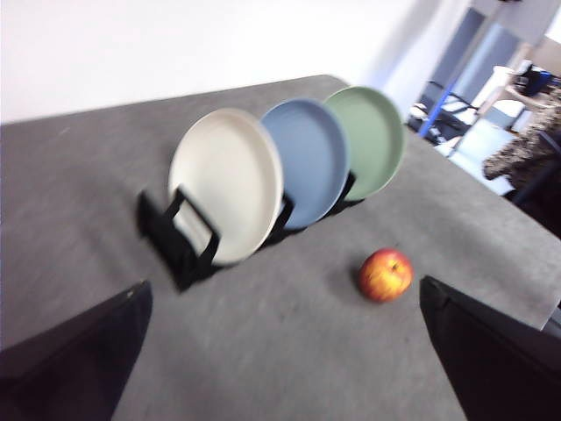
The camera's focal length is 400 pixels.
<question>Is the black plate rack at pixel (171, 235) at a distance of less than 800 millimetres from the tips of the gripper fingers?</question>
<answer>Yes.</answer>
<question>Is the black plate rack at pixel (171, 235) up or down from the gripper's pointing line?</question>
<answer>Down.</answer>
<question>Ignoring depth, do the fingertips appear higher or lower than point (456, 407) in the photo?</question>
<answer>Higher.</answer>
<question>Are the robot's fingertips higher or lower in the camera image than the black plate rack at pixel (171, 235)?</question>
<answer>Lower.</answer>
